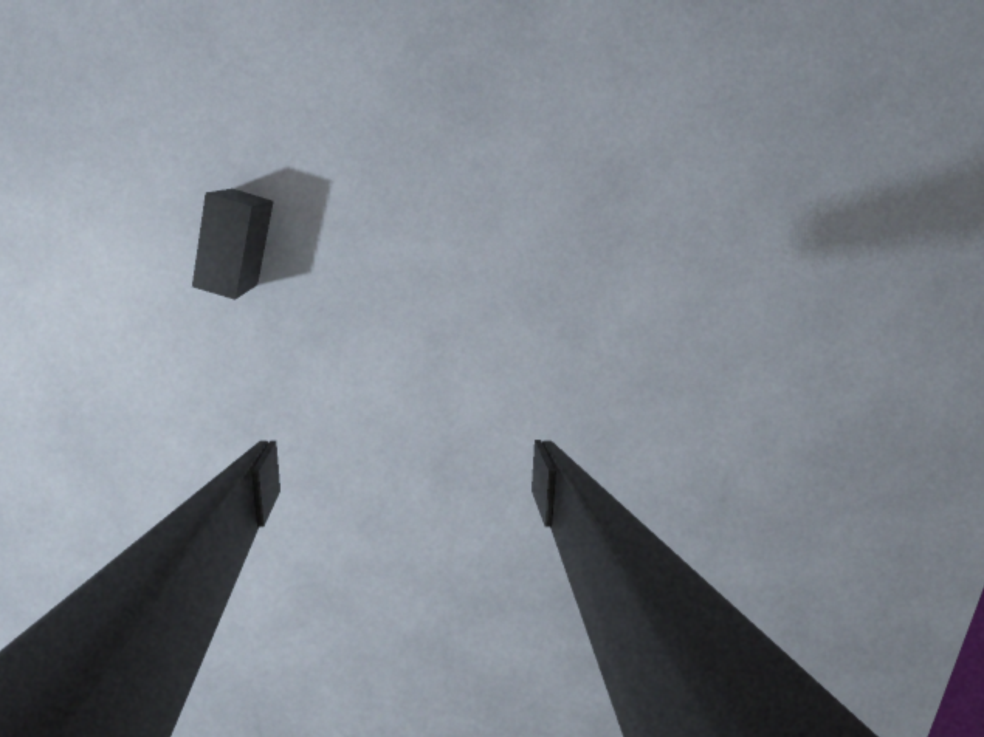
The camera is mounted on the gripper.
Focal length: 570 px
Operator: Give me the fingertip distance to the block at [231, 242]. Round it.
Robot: 16 centimeters
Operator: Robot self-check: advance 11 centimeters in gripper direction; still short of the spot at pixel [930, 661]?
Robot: yes
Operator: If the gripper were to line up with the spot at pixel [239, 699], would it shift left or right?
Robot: left
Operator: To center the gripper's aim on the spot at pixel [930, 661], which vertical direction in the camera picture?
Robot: down
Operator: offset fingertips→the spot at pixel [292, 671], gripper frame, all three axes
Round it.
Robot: left 9 centimeters, down 26 centimeters and forward 18 centimeters
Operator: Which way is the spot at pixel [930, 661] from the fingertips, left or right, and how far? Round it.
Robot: right 33 centimeters
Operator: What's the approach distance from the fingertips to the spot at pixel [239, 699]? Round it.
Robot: 19 centimeters
